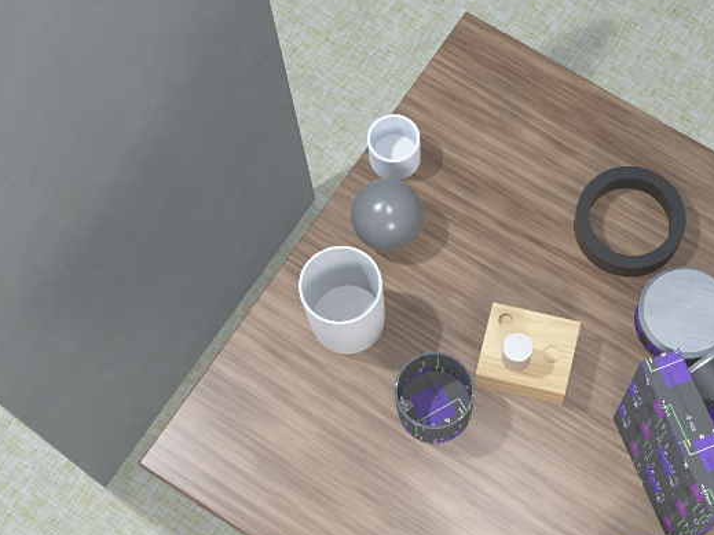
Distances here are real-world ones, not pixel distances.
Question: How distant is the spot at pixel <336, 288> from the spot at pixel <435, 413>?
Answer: 5.8 in

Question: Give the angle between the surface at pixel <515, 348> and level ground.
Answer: 0°

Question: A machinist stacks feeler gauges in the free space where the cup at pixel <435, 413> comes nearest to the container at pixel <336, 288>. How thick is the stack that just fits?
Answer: 1.8 in

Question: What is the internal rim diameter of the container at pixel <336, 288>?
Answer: 2.6 in

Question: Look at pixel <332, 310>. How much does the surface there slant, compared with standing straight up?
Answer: 90°

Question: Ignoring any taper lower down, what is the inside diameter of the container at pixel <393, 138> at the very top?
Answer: 1.7 in

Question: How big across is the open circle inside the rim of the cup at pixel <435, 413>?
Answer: 2.5 in

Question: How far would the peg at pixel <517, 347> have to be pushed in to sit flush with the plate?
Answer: 1.3 in

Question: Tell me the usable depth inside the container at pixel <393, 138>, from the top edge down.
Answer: 1.4 in

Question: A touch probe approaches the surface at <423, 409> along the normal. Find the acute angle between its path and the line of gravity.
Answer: 0°

